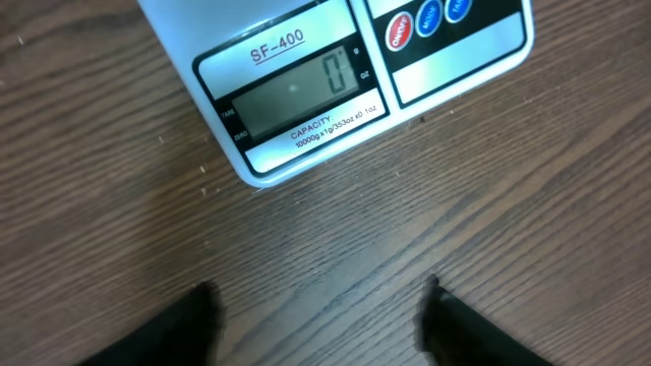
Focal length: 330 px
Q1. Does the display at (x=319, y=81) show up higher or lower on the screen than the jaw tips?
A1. Higher.

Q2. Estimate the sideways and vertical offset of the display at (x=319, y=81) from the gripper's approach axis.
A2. 0.2 centimeters to the left / 5.0 centimeters up.

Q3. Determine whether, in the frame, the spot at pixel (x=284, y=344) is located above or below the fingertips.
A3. Below.

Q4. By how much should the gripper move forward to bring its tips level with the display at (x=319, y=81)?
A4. 7.4 centimeters.

